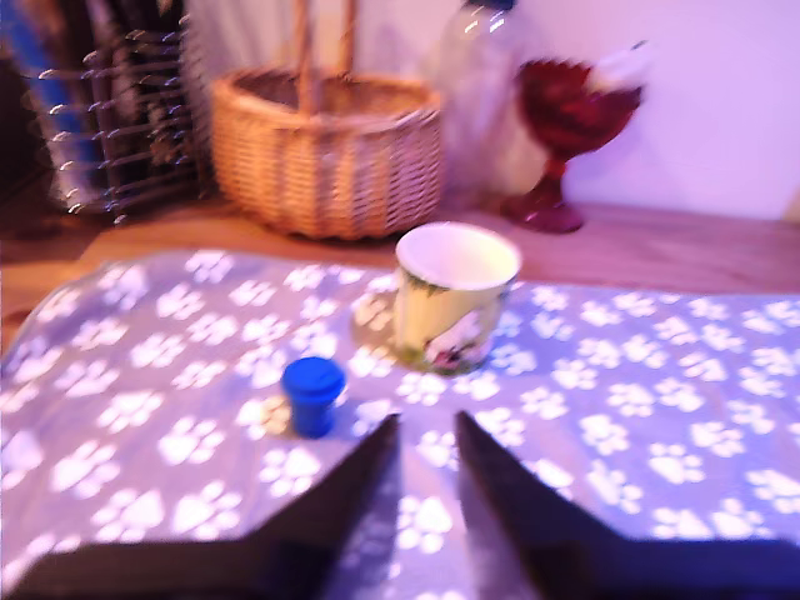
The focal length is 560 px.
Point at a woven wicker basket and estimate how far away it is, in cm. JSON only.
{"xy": [328, 151], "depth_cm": 46.2}
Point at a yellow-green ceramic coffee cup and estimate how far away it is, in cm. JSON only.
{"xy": [455, 296], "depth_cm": 34.6}
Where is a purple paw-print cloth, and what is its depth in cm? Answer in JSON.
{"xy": [624, 411], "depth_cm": 37.8}
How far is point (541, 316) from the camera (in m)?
0.46
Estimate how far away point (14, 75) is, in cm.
44.6
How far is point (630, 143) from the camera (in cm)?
64.5
